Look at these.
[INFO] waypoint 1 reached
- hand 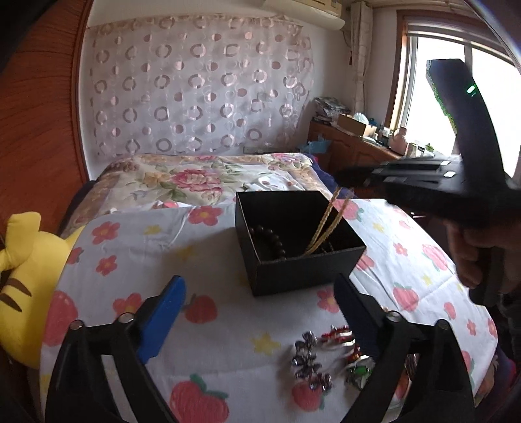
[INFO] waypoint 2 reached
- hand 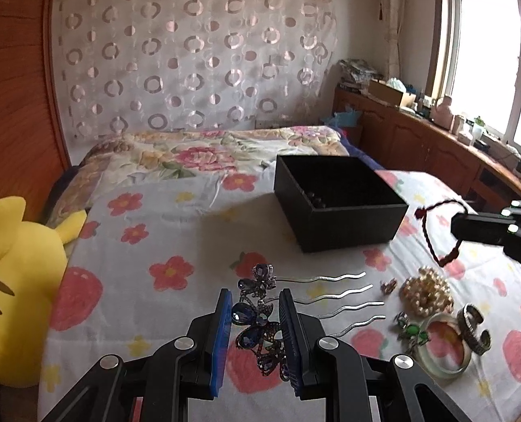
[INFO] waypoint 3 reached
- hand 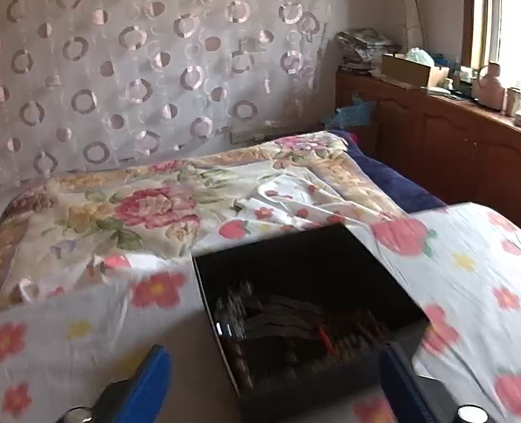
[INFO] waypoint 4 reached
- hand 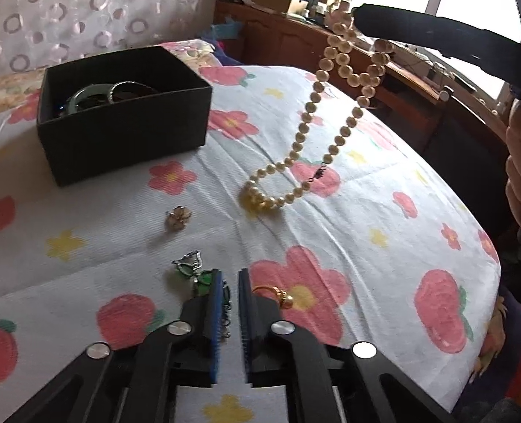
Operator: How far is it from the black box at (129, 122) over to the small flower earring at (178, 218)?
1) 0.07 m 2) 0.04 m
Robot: 1
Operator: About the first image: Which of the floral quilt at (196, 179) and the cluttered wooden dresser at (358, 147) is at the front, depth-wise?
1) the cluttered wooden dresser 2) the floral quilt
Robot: 2
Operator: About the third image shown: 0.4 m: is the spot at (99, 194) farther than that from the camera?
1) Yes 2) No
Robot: 1
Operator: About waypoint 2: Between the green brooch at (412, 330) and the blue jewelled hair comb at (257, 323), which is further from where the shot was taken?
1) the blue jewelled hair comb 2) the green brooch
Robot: 2
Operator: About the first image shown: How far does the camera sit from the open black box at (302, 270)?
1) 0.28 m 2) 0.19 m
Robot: 2
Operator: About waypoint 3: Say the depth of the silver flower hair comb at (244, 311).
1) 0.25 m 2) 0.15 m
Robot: 1
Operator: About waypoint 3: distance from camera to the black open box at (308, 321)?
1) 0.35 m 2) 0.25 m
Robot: 2
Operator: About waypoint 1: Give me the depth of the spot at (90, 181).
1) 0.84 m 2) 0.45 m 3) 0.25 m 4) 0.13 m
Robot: 1
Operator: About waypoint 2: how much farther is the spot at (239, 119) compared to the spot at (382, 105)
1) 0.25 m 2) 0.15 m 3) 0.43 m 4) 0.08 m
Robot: 3
